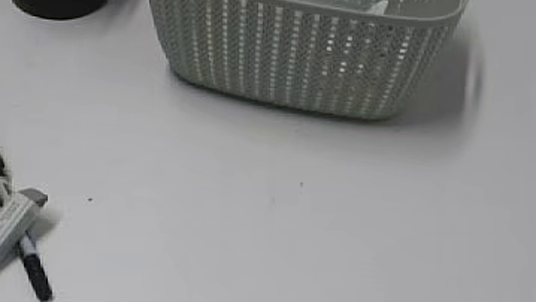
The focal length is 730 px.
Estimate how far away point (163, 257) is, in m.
0.411
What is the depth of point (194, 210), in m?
0.435
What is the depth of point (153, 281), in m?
0.401
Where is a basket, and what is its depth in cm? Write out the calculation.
Location: (309, 15)
Edge pixels: (154, 19), (459, 19)
Size in pixels = 459 − 154 = 305 px
Physical size ≈ 18.6 cm
Depth = focal length × physical size / size in pixels = 730 × 18.6 / 305 = 44.5 cm
